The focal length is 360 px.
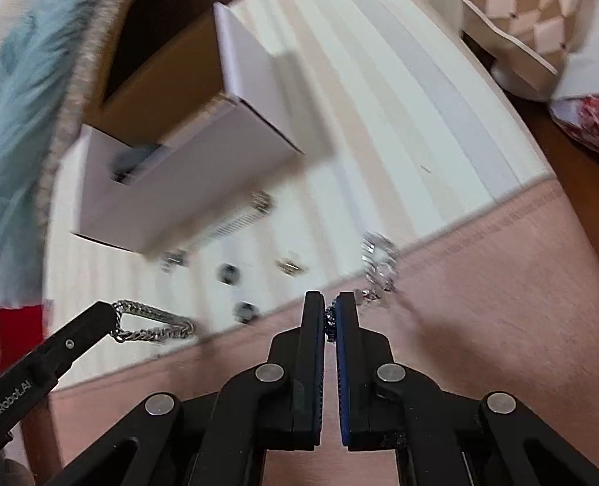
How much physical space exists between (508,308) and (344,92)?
0.573ft

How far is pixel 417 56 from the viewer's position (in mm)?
207

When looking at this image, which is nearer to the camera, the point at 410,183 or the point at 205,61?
the point at 410,183

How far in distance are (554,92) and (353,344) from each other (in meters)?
0.604

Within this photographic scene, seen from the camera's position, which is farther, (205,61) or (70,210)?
(70,210)

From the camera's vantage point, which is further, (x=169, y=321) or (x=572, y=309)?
(x=169, y=321)

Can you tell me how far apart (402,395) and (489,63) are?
27.13 inches

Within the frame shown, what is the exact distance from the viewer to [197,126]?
186mm

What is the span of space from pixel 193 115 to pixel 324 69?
0.445 ft

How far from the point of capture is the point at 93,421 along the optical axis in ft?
0.972

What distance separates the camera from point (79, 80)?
67.4 centimetres

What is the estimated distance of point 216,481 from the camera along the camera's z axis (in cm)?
4.6

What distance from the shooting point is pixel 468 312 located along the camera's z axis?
0.522 ft

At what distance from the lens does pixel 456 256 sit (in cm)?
16.9

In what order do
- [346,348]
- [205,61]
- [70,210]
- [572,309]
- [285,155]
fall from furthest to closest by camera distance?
[70,210]
[205,61]
[285,155]
[572,309]
[346,348]

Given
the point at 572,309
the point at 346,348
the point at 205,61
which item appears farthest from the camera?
the point at 205,61

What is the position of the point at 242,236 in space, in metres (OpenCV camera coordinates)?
(-0.039, -0.004, 0.243)

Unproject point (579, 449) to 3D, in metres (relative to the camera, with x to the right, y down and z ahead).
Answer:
(0.131, 0.106, 0.110)

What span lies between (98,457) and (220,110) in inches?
6.77

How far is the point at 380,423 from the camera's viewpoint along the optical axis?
2.51 inches

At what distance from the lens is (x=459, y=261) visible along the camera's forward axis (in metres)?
0.167

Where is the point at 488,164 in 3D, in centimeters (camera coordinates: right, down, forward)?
(10.2, -4.1, 16.9)

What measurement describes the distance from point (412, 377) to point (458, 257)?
0.114m
